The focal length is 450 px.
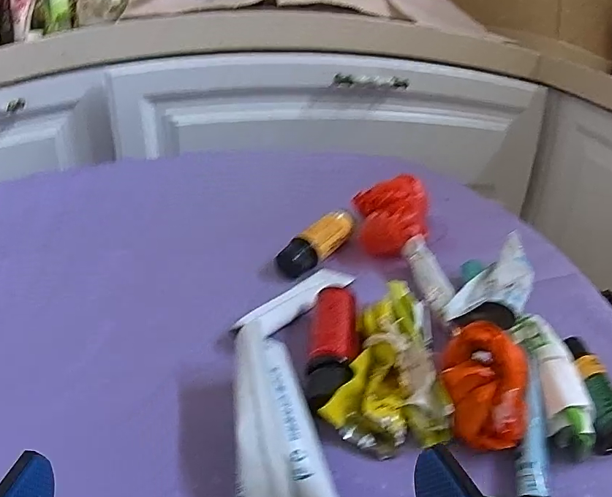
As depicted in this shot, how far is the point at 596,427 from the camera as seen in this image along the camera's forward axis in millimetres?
167

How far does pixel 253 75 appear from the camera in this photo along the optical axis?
2.049 ft

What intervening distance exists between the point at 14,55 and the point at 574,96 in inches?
37.45

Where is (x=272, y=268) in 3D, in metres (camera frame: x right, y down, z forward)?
(-0.022, 0.013, 0.288)

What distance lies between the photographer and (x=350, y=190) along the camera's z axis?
416 millimetres

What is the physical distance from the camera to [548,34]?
2.801 ft

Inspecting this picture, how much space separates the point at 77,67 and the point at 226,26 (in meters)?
0.230

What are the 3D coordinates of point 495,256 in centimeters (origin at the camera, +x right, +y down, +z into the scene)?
(14.6, 0.1, 32.5)

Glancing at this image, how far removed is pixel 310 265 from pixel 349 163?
9.22 inches

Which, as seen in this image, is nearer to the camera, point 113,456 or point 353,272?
point 113,456

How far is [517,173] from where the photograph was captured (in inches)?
32.71

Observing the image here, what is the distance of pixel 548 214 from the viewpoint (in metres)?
0.836

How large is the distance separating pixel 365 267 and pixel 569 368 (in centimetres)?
14.8

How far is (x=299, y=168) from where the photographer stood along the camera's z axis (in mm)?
459

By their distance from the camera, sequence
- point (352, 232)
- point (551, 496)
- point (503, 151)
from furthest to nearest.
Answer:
1. point (503, 151)
2. point (352, 232)
3. point (551, 496)

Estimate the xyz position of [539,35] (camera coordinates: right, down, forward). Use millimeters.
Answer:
(570, -528, 882)

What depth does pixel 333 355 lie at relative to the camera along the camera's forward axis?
192 millimetres

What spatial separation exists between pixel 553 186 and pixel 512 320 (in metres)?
0.756

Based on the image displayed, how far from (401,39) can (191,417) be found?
0.692 m

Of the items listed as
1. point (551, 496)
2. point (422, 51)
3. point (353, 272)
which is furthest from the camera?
point (422, 51)

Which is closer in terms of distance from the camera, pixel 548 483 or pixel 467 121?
pixel 548 483

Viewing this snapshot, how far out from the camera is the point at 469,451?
16.9cm

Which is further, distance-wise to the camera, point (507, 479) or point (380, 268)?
point (380, 268)
